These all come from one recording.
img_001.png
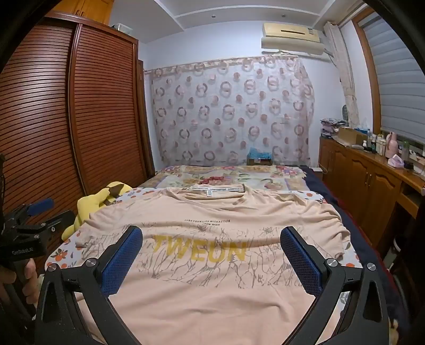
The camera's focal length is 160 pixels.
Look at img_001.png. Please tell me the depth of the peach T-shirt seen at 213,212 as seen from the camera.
38.6 centimeters
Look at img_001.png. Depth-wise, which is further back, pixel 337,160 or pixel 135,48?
pixel 337,160
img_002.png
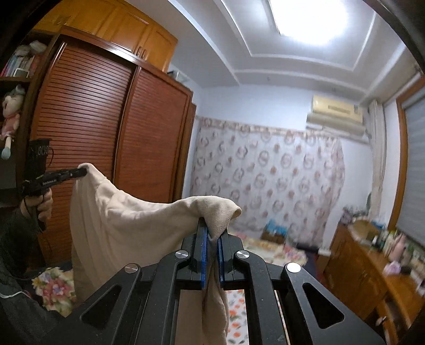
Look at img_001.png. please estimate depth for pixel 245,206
39.5 centimeters
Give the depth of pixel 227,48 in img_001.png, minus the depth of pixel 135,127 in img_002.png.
57.0 centimeters
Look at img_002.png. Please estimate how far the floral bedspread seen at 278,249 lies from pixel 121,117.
171.4 centimeters
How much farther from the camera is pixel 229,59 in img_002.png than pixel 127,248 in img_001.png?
160.7 centimeters
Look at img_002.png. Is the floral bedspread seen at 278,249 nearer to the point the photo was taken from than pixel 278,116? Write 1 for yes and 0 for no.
1
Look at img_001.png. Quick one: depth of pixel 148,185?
119.4 centimeters
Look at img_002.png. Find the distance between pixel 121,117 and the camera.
92.7 centimeters
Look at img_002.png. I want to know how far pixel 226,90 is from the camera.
228.7 centimeters
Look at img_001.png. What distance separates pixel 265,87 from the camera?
174.4 centimeters
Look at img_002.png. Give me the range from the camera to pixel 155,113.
120.0 centimeters
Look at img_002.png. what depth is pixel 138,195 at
125.2 centimeters
